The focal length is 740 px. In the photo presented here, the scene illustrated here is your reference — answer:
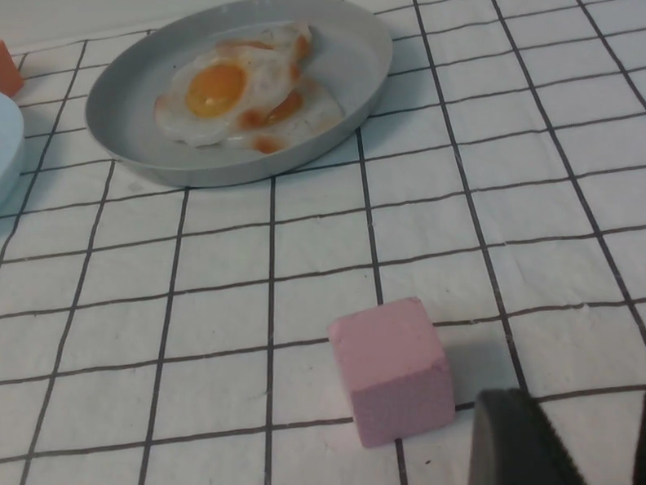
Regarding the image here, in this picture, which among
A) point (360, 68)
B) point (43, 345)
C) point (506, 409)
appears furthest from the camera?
point (360, 68)

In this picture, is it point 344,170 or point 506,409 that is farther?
point 344,170

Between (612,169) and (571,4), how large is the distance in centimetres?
15.9

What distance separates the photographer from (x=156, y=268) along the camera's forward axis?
1.177 feet

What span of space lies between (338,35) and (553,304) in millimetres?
252

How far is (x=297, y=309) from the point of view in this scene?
0.324m

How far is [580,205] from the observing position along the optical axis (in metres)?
0.343

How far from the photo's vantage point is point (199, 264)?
0.356 meters

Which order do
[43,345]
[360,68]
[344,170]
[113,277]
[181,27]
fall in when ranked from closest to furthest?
[43,345], [113,277], [344,170], [360,68], [181,27]

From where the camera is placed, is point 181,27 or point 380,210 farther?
point 181,27

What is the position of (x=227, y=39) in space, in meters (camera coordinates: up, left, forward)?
(0.136, 0.064, 0.498)

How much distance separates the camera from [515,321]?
0.988ft

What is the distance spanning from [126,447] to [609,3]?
0.380 meters

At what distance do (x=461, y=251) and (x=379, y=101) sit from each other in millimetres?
132

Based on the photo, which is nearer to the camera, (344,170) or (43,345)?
(43,345)

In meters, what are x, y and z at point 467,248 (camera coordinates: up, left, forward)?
(-0.003, -0.065, 0.335)

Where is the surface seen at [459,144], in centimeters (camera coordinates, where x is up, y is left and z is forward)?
(5.1, -7.1, 39.0)

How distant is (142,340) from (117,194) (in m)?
0.114

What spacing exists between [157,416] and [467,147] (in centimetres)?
20.6

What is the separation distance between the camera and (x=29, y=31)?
0.567 metres

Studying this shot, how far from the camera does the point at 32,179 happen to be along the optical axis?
0.435m

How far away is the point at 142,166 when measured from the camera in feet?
1.281

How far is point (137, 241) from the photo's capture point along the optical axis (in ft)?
1.233
